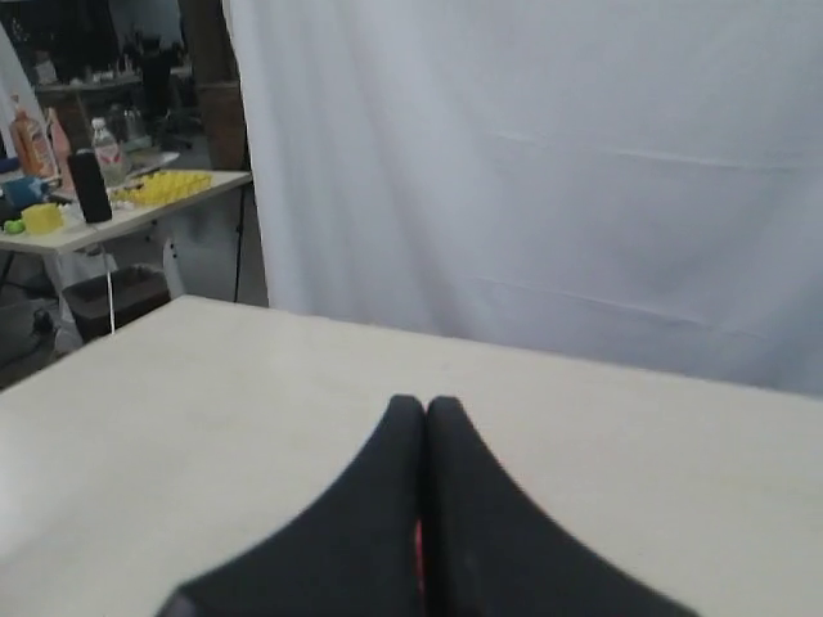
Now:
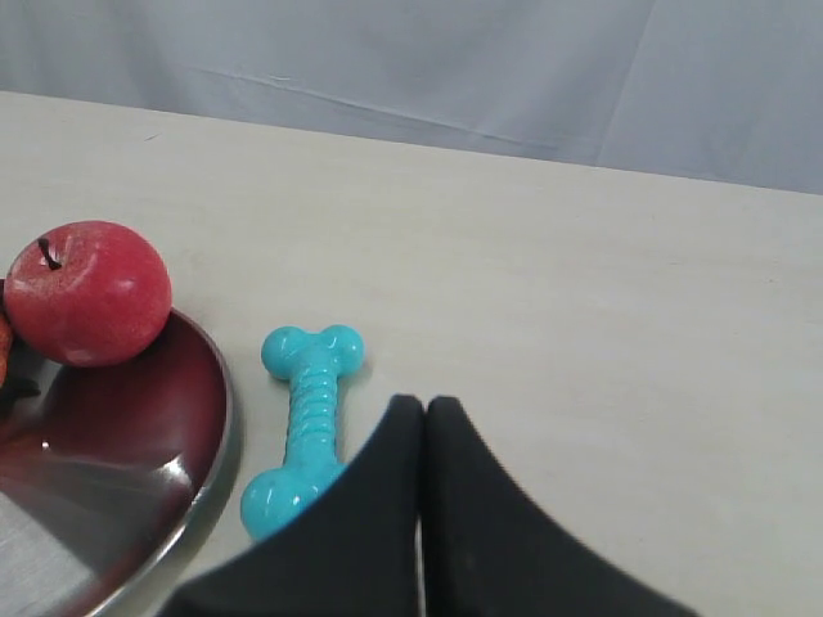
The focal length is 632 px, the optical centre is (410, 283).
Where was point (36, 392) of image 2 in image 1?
hidden
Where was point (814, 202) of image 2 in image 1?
out of view
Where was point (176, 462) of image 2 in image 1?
out of view
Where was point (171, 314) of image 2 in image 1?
hidden
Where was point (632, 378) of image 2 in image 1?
out of view
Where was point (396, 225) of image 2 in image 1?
[652, 456]
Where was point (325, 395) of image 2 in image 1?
out of view
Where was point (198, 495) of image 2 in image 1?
out of view
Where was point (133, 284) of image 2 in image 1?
hidden
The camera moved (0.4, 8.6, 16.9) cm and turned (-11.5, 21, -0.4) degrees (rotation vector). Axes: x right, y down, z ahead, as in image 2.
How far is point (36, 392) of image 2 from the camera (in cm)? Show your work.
Same point in image 1: hidden, so can't triangulate
Depth by eye ≈ 34.9 cm
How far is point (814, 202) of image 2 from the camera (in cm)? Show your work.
Same point in image 1: out of view, so can't triangulate
Depth by eye ≈ 62.7 cm
